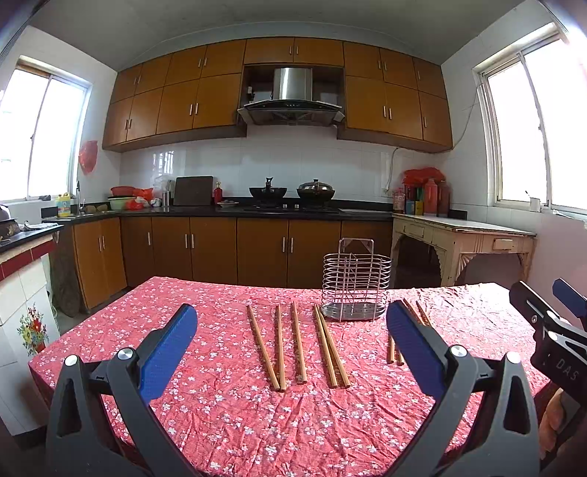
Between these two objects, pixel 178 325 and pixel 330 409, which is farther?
pixel 330 409

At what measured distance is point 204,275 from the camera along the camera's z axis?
65.08 inches

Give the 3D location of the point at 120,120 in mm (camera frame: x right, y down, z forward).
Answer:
(-1775, -1215, 1604)

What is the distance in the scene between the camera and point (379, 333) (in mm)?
390

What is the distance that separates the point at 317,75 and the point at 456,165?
1546 mm

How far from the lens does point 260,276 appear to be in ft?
5.420

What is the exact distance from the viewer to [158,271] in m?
1.653

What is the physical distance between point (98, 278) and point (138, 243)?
481 mm

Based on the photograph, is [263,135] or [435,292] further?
[263,135]

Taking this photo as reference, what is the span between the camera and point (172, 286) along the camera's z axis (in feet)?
1.788

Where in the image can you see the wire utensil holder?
(354,285)

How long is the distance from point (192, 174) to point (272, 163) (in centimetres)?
81.7

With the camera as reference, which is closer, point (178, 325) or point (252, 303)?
point (178, 325)

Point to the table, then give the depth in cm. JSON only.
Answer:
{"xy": [233, 416], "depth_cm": 19.7}

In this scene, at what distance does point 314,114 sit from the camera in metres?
1.695

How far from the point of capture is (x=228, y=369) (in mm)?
281

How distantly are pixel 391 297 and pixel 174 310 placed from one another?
53.1cm

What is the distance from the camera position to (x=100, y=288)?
1314 millimetres

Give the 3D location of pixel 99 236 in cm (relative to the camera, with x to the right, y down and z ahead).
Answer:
(-152.7, -1.5, 131.7)
